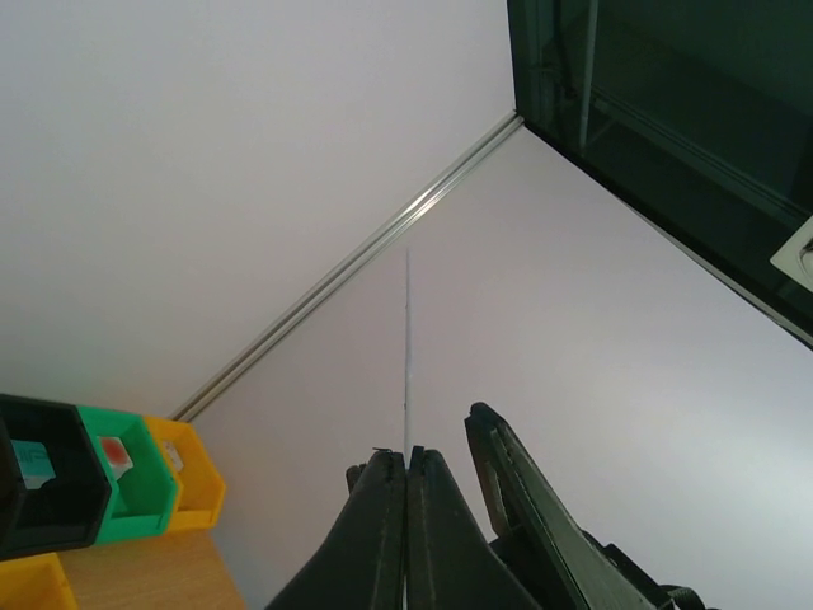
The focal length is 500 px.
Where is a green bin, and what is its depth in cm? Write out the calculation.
Pixel: (142, 498)
Edge pixels: (122, 411), (139, 537)
Size in pixels = √((139 - 122)² + (537 - 411)²) = 127 px
Physical size ≈ 18.8 cm
Depth = focal length × physical size / size in pixels = 500 × 18.8 / 127 = 74.0 cm
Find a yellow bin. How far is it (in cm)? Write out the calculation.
Pixel: (201, 488)
Edge pixels: (179, 422), (199, 527)
Size in pixels = √((199 - 179)² + (527 - 422)²) = 107 px
Physical size ≈ 18.4 cm
Depth = focal length × physical size / size in pixels = 500 × 18.4 / 107 = 86.0 cm
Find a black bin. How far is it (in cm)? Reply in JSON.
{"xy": [57, 515], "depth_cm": 61.1}
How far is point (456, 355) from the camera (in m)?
0.879
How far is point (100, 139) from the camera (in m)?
0.529
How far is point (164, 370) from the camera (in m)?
0.856
